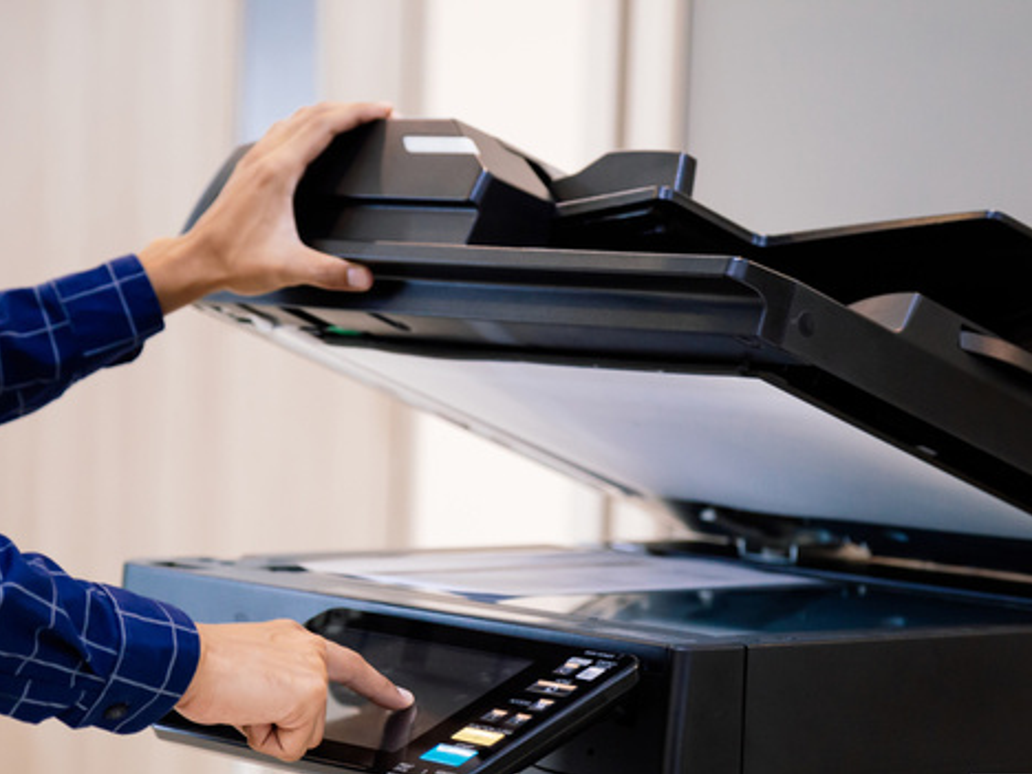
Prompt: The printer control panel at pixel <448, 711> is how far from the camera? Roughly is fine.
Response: The depth is 1.5 meters.

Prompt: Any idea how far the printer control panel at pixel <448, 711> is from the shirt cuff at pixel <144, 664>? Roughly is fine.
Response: About 0.2 meters apart.

